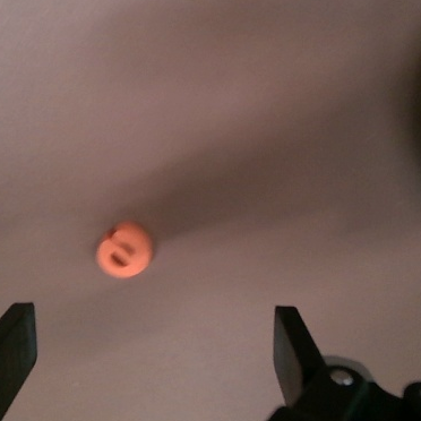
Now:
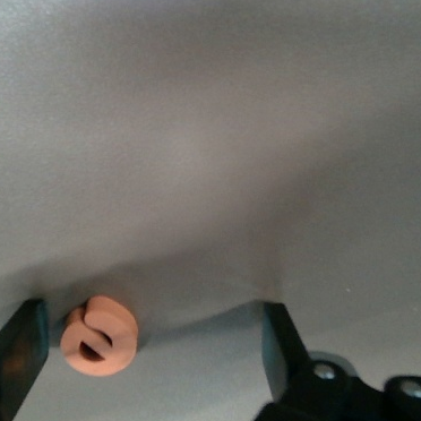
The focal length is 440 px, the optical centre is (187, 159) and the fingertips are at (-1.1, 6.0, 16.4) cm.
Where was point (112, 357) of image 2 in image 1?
[133, 263]
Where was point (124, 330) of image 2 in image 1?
[143, 245]
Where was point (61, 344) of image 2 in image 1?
[98, 255]
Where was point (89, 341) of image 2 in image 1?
[117, 253]
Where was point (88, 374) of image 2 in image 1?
[117, 276]
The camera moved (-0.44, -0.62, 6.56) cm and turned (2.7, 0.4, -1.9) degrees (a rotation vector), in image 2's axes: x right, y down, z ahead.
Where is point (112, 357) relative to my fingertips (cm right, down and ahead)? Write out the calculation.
Same point in image 1: (133, 263)
Lens distortion: small
With the camera's turn undone = (133, 263) rotated by (-2.7, -0.4, 1.9) degrees = (125, 283)
Shift in y = 283 − 357 = -74 px
Pixels from centre = 283 − 159 = 124 px
Depth = (focal length × move down − pixels from centre × move ahead) / shift = (440 × (-0.62) − 124 × 6.56) / (-74) = (-272.8 − 813.44) / (-74) = -1086.24 / (-74) = 14.7 cm
Right of the camera = (x − centre x) × depth / focal length = (112 − 187) × 14.7 / 440 = -2.5 cm
Down from the camera = (y − centre y) × depth / focal length = (357 − 159) × 14.7 / 440 = 6.6 cm
Offset = (right, down, depth) − fingertips = (-2.5, 6.6, 14.7) − (-1.1, 6.0, 16.4) = (-1.4, 0.6, -1.7) cm
Between the fingers? yes
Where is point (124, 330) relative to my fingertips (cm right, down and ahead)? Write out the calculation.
Same point in image 1: (143, 245)
Lens distortion: small
With the camera's turn undone = (143, 245) rotated by (-2.7, -0.4, 1.9) degrees = (136, 265)
Shift in y = 265 − 330 = -65 px
Pixels from centre = 265 − 159 = 106 px
Depth = (focal length × move down − pixels from centre × move ahead) / shift = (440 × (-0.62) − 106 × 6.56) / (-65) = (-272.8 − 695.36) / (-65) = -968.16 / (-65) = 14.9 cm
Right of the camera = (x − centre x) × depth / focal length = (124 − 187) × 14.9 / 440 = -2.1 cm
Down from the camera = (y − centre y) × depth / focal length = (330 − 159) × 14.9 / 440 = 5.8 cm
Offset = (right, down, depth) − fingertips = (-2.1, 5.8, 14.9) − (-1.1, 6.0, 16.4) = (-1.0, -0.2, -1.5) cm
Between the fingers? yes
